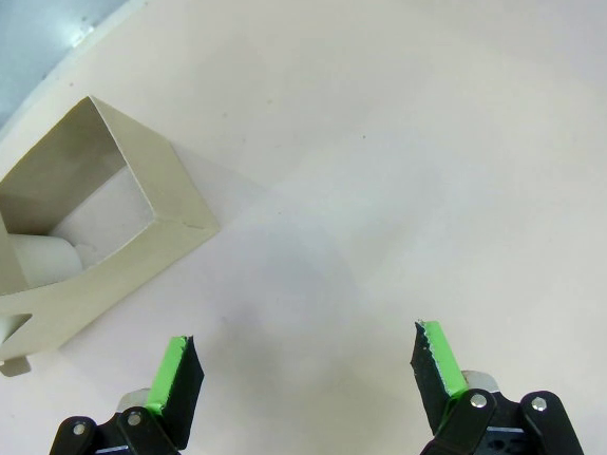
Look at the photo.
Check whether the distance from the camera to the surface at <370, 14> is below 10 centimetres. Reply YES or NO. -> NO
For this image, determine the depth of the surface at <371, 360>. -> 23.1 centimetres
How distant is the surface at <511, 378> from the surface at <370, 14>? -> 27.8 centimetres
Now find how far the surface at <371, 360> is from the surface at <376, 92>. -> 17.7 centimetres
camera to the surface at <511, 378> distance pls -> 21.8 centimetres
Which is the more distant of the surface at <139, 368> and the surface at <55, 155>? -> the surface at <139, 368>
